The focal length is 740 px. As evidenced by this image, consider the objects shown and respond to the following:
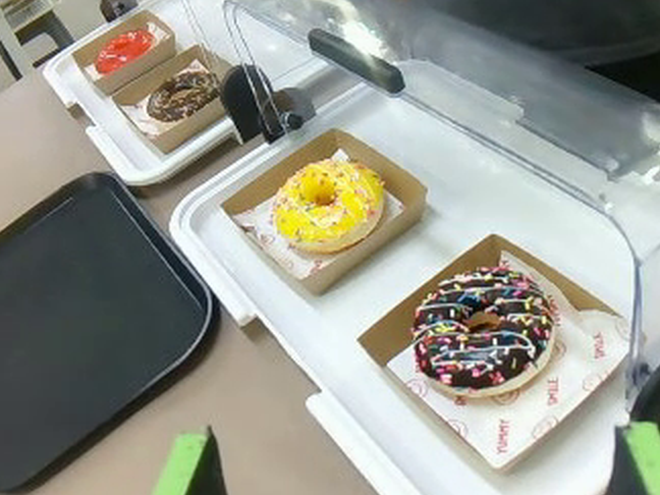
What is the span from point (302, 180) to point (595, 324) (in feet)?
0.903

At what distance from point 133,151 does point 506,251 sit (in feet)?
1.504

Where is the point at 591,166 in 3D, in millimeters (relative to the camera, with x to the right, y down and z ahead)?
(116, -36, 312)

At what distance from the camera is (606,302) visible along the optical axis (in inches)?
17.55

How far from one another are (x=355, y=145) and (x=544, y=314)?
0.845ft

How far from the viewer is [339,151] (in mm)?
662

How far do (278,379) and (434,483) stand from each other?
15.4 centimetres

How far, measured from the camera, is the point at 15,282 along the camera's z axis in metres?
0.727

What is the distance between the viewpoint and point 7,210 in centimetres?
82.5

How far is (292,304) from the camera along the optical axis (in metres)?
0.564

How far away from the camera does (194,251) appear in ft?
2.038

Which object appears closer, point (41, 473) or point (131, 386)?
point (41, 473)

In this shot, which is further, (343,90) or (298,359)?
(343,90)

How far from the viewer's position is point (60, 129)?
0.915 meters

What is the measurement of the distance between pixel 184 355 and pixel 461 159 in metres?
0.285

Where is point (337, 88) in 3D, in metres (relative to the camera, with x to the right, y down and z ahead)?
(0.006, -0.158, 0.721)

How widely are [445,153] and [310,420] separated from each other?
27.1 cm

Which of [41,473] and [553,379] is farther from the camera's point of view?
[41,473]

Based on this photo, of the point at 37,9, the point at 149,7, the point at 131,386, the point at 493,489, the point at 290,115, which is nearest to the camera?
the point at 493,489

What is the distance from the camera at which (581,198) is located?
0.308 metres

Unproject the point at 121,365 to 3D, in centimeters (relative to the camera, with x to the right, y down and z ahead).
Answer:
(-17.5, 9.9, 59.3)

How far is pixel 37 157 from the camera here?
88.3cm

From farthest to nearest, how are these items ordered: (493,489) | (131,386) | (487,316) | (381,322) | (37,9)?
(37,9)
(131,386)
(381,322)
(487,316)
(493,489)
